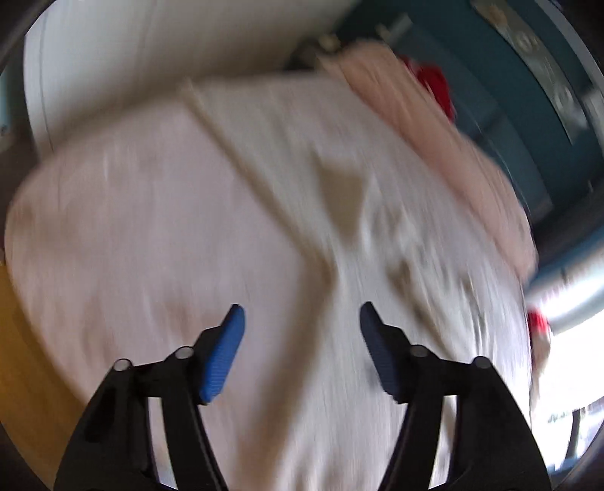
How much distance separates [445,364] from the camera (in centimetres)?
6.5

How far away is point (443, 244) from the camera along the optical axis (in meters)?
0.482

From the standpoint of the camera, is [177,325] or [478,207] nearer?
[177,325]

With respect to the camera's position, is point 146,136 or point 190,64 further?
point 190,64

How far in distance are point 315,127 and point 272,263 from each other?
31.5cm

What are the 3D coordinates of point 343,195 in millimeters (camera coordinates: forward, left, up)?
(348, -65, 78)

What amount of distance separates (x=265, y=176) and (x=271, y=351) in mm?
202

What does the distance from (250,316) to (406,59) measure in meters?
1.338

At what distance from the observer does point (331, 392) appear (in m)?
0.194

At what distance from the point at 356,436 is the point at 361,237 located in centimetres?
26.0

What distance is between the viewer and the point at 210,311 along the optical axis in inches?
6.92

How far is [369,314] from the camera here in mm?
102

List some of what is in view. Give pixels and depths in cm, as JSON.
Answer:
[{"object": "sweater", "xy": [415, 321], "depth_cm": 30.9}]

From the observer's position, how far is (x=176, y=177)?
21.5 cm

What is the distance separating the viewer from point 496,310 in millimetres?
536

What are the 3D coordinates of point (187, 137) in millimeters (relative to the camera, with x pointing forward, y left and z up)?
(246, 144, 138)

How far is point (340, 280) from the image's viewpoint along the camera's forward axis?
0.267 m
